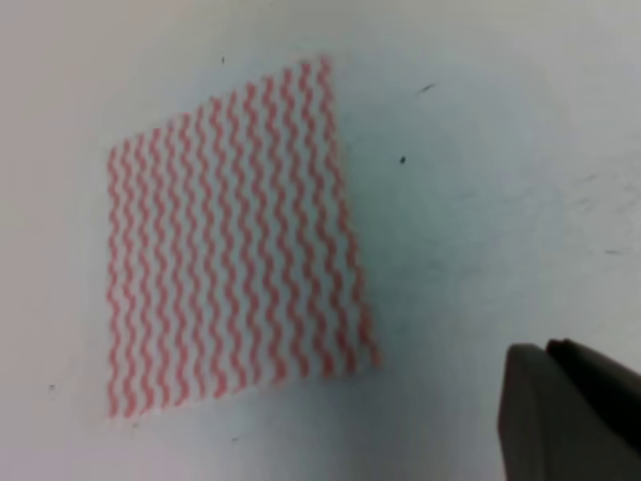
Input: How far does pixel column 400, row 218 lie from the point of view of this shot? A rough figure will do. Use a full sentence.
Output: The range from the camera to pixel column 400, row 218 is 34 cm.
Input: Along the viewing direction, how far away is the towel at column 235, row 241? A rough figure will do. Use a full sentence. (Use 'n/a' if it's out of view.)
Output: The scene depth at the towel at column 235, row 241 is 38 cm.
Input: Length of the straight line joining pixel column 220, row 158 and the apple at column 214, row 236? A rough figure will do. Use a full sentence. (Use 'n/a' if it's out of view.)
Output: n/a
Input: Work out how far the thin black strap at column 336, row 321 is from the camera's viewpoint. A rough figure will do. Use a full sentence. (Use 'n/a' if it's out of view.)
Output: n/a
